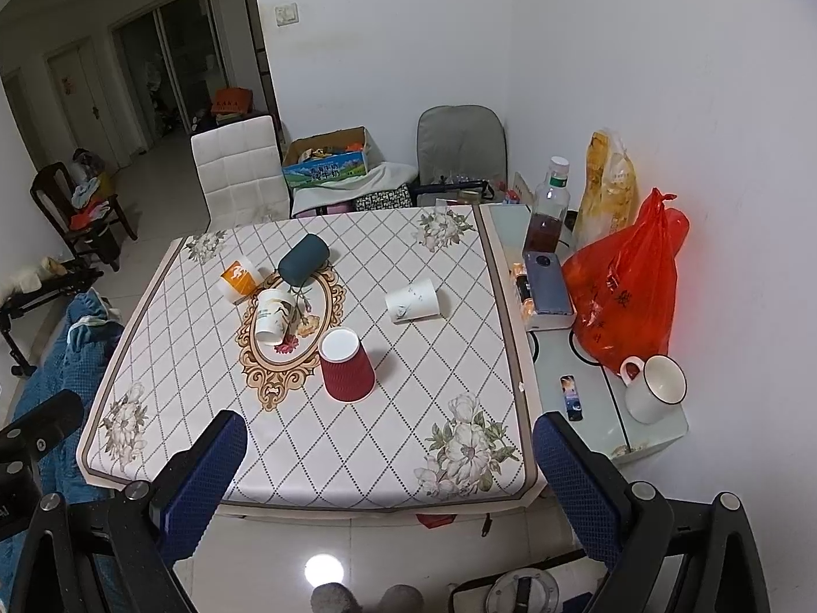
### right or left: to end up in the horizontal centre of the frame, which way does the phone box at (547, 281) move? Format: JSON
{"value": "left"}

### Suppose the orange cup at (239, 276) doesn't move. Would the red cup at (347, 363) have to travel farther from the camera or closer to the camera to reach it? Format: JSON
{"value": "farther"}

### Horizontally in the image, is the white printed cup at (270, 314) on the left or the right of the phone box at (547, 281)? Format: JSON
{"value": "left"}

### Which is it in the photo: is the red plastic bag at (624, 291) to the left or to the right of the orange cup at (239, 276)? Format: JSON
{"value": "right"}

### Is the 36 millimetres opening of the gripper wide enough for the red cup at (347, 363)? Format: JSON
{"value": false}

### Horizontally in the image, is the white mug on the left or the right of the orange cup at (239, 276)? Format: JSON
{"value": "right"}

### From the camera's view, to reach the red plastic bag at (624, 291), which way must the dark teal cup at (303, 258) travel horizontally? Format: JSON
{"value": "right"}

### Direction in the image for moving the white mug to the orange cup at (239, 276)? Answer up or down. Format: JSON
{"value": "up"}

